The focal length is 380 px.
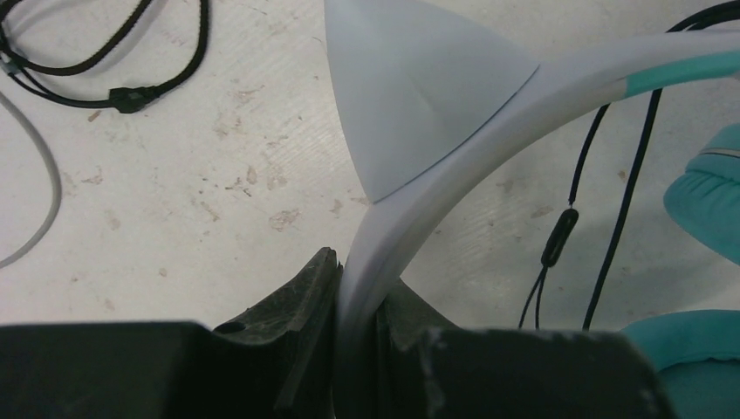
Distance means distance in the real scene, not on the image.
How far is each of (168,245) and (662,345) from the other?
27.2 cm

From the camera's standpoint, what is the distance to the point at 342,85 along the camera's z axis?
8.5 centimetres

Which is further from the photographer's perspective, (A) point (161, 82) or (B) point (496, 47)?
(A) point (161, 82)

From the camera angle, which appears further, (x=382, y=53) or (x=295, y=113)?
(x=295, y=113)

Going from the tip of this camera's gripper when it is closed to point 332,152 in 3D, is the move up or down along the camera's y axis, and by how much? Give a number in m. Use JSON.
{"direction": "up", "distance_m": 0.052}

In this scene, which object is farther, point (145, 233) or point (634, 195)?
point (145, 233)

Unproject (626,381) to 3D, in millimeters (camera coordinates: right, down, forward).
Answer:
(21, 14, 30)

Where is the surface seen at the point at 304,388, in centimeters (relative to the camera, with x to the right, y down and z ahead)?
(-1.2, 3.2, 6.9)

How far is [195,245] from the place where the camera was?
0.249m

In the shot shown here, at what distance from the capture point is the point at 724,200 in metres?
0.096

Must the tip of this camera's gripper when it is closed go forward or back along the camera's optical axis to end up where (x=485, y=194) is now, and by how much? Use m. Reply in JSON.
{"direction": "forward", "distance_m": 0.056}

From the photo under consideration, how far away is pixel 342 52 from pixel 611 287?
0.200 metres

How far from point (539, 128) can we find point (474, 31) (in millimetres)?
25

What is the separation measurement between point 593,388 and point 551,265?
0.197 meters

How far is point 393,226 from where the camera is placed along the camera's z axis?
0.082 m

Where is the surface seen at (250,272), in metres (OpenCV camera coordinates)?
(-0.076, 0.038, 0.246)

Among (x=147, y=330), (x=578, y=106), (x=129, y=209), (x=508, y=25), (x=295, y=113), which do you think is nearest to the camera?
(x=147, y=330)

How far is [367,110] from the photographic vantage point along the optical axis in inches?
3.26

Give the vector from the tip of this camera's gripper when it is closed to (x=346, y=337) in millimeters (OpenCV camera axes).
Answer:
(0, 12, -60)

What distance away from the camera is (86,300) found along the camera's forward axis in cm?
28.0

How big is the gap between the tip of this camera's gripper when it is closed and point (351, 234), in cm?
7.7

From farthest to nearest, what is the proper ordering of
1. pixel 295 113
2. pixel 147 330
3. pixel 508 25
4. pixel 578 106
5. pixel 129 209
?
pixel 129 209
pixel 295 113
pixel 508 25
pixel 578 106
pixel 147 330

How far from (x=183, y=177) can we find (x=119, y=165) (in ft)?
0.156

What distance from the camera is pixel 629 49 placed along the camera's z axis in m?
0.073

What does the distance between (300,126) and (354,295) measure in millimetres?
150

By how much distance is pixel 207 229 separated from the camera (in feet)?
0.802

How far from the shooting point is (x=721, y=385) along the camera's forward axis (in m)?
0.128
